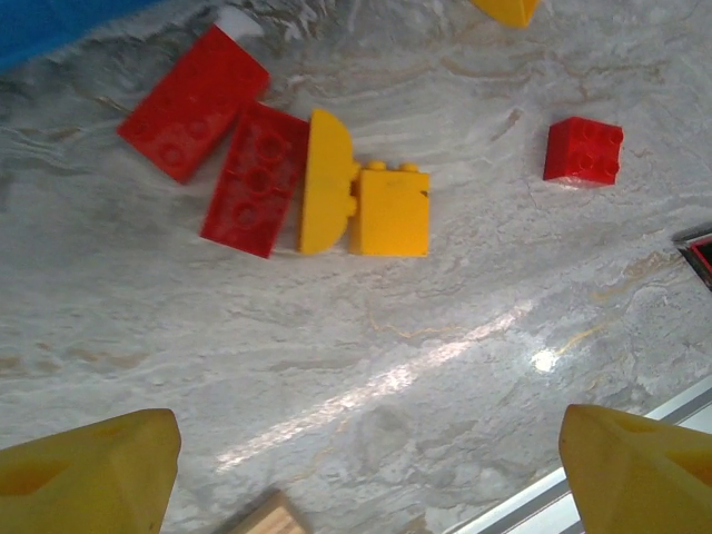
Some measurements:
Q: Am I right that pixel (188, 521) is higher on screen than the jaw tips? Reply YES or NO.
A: NO
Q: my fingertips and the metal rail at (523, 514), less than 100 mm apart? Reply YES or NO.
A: NO
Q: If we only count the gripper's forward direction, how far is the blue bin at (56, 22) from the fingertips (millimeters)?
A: 115 mm
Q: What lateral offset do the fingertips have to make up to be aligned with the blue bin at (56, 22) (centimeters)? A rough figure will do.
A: left: 12 cm
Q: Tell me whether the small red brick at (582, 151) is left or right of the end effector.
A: right
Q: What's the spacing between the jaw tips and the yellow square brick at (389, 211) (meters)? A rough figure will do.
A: 0.12 m
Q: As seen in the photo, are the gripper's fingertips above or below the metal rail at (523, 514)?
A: above
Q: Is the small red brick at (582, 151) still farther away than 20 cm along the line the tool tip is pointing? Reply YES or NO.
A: NO
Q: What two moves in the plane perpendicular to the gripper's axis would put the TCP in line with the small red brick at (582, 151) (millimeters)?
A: right: 113 mm and up: 28 mm
